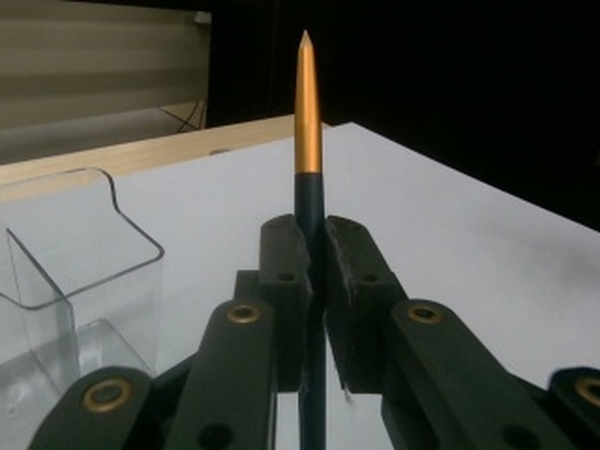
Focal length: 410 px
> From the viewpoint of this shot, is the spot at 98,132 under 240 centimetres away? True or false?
True
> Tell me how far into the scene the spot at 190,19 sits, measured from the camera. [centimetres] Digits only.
165.4
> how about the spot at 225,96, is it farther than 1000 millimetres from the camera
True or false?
True
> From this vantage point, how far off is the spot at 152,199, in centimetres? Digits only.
35.1
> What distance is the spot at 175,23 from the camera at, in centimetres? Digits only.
159.5
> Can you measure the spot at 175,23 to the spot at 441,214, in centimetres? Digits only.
153.8
